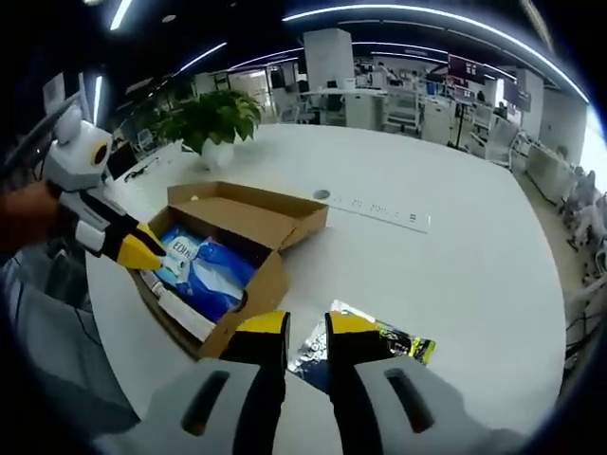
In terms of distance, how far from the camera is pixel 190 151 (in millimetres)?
599

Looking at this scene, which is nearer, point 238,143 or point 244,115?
point 244,115

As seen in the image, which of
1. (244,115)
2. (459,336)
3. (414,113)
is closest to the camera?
(459,336)

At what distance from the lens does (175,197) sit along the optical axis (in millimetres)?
368

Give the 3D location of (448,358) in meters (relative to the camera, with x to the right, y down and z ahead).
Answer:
(0.190, 0.178, 0.167)

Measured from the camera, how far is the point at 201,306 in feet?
0.709

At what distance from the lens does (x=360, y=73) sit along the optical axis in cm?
405.1

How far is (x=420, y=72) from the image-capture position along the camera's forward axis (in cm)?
332.9

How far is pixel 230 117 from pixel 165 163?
2.290 ft

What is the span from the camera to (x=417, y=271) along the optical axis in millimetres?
280

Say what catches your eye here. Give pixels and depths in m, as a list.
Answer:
- potted plant [211,118]: 0.521 m
- pouch [400,344]: 0.202 m

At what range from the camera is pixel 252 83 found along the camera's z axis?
483.1cm

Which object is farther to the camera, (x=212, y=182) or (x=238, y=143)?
(x=238, y=143)

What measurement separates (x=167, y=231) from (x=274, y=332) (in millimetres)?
395

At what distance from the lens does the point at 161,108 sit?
4.451 meters

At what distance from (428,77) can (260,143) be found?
5.359 meters

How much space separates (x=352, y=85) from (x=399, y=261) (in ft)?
12.633

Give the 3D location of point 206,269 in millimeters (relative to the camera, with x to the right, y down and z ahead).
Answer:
(-131, 61, 239)
